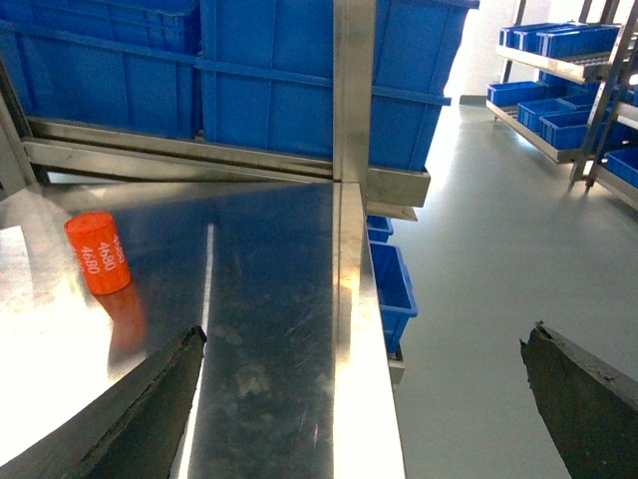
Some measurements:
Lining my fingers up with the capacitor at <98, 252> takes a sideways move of 0.26 meters left.
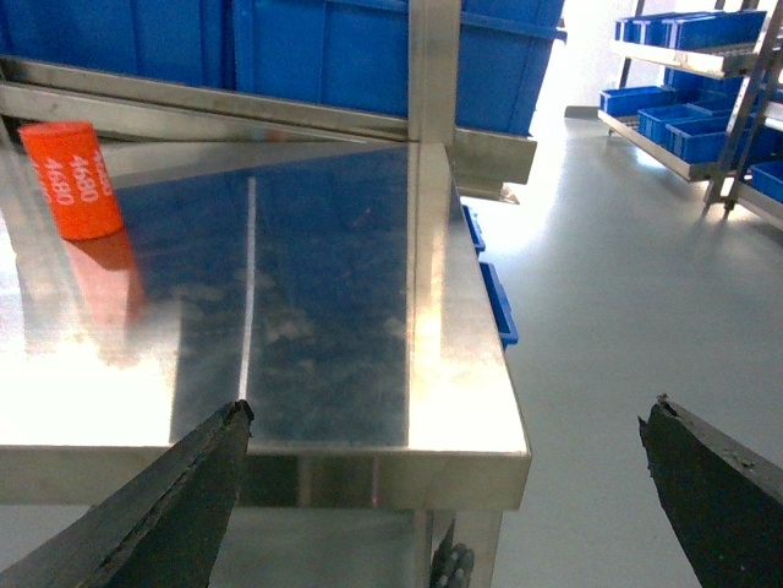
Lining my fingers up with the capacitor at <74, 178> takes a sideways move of 0.26 meters left.
